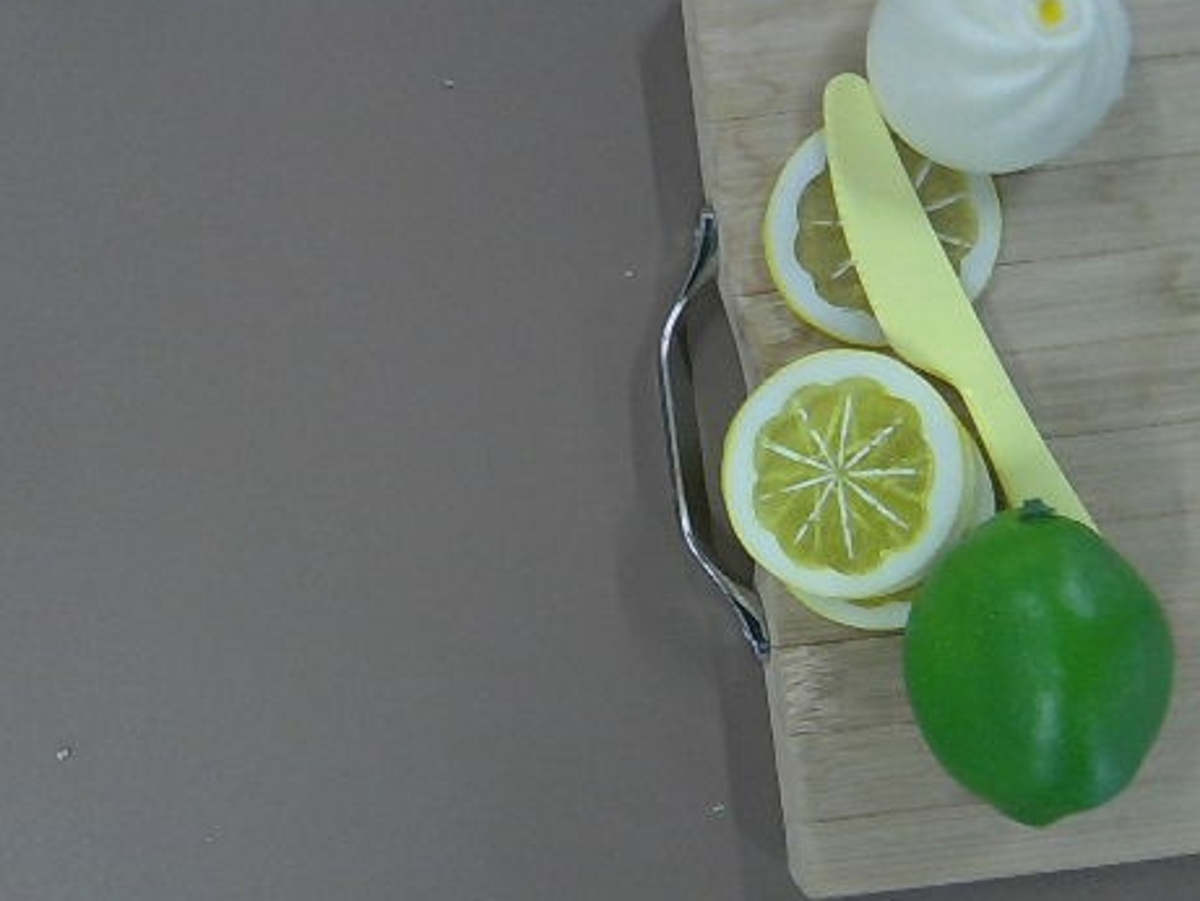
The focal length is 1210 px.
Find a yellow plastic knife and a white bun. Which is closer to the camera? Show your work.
Yellow plastic knife: at (935, 295), depth ≈ 29.3 cm
White bun: at (998, 37), depth ≈ 26.6 cm
Depths: 26.6 < 29.3
Answer: white bun
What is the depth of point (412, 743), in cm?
31.6
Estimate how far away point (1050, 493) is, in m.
0.292
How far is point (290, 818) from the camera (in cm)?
31.6
